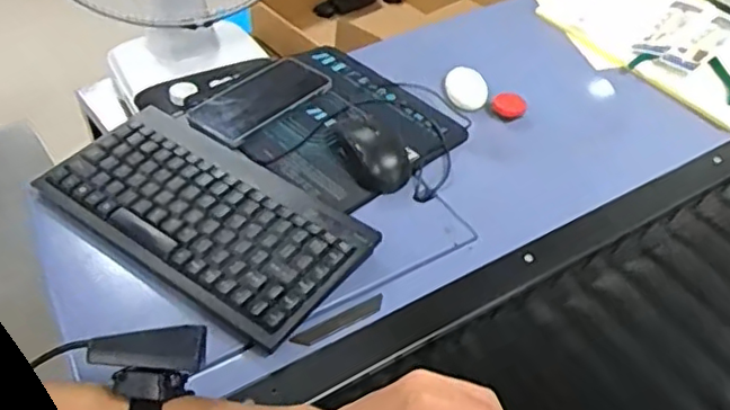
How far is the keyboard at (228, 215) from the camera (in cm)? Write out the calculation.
Opposite edges: (94, 140), (325, 299)
Real size across the view ~ 25.0 cm
Apparent size = sqrt((325 - 94)**2 + (299 - 140)**2) = 280 px
Focal length ~ 700 px
Depth = focal length * real size / apparent size = 700 * 25.0 / 280 = 62.5 cm
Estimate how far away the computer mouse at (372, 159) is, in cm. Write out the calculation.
Opposite edges: (347, 115), (397, 191)
Real size across the view ~ 9.0 cm
Apparent size = sqrt((397 - 347)**2 + (191 - 115)**2) = 91 px
Depth = focal length * real size / apparent size = 700 * 9.0 / 91 = 69.2 cm
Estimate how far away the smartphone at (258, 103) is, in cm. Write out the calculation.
Opposite edges: (205, 133), (315, 70)
Real size across the view ~ 13.9 cm
Apparent size = sqrt((315 - 205)**2 + (133 - 70)**2) = 127 px
Depth = focal length * real size / apparent size = 700 * 13.9 / 127 = 76.6 cm
